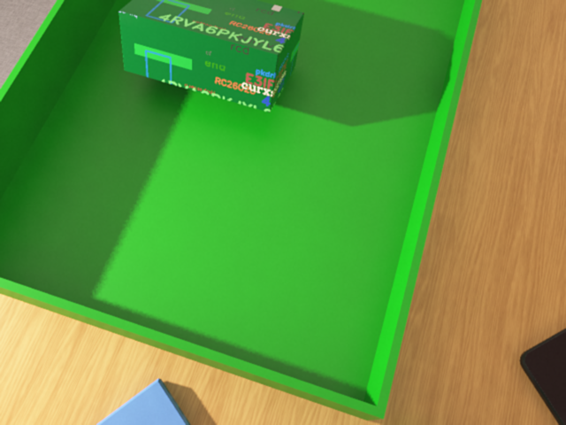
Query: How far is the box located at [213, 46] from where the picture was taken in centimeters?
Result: 48.5
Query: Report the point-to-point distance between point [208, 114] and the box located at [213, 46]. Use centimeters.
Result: 8.8
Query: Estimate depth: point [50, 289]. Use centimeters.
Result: 48.3
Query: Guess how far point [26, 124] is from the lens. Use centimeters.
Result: 52.1
